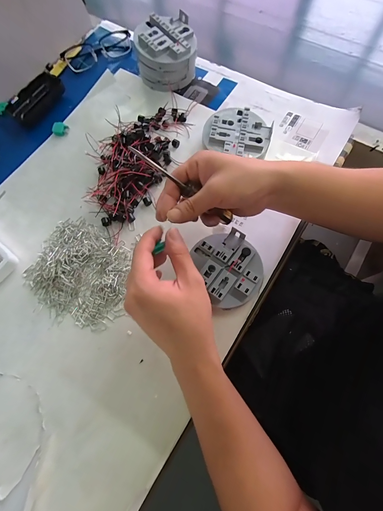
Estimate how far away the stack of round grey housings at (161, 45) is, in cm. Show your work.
Endpoints: (179, 10), (179, 90)
Actual span ≈ 14.3 cm
Span in pixels = 90 − 10 = 80 px
Focal length ≈ 240 px
Distance = focal length × actual span / span in pixels = 240 × 14.3 / 80 = 42.9 cm
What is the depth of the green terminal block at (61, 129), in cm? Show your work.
Endpoints: (51, 129), (69, 129)
Actual span ≈ 3.0 cm
Span in pixels = 69 − 51 = 18 px
Distance = focal length × actual span / span in pixels = 240 × 3.0 / 18 = 40.0 cm
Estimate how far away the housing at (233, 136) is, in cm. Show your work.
Endpoints: (202, 133), (272, 133)
Actual span ≈ 11.3 cm
Span in pixels = 272 − 202 = 70 px
Distance = focal length × actual span / span in pixels = 240 × 11.3 / 70 = 38.7 cm
